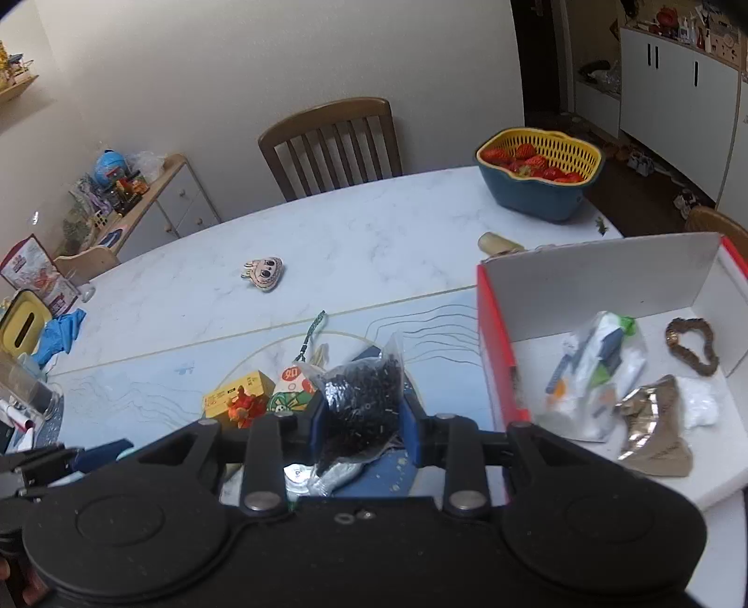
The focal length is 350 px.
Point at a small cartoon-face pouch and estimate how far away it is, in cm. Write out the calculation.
Location: (264, 273)
Edges: (254, 285), (272, 256)
Span in the image = √((272 − 254)² + (285 − 256)²) = 34 px
Physical span ≈ 4.8 cm
Distance from the camera = focal length × physical span ÷ span in the image = 350 × 4.8 ÷ 34 = 49.4 cm
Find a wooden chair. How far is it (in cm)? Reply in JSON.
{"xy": [332, 140], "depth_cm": 111.2}
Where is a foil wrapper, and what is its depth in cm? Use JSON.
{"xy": [655, 420], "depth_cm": 18.9}
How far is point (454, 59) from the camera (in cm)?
93.0
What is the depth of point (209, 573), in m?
0.037
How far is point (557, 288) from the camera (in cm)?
26.9
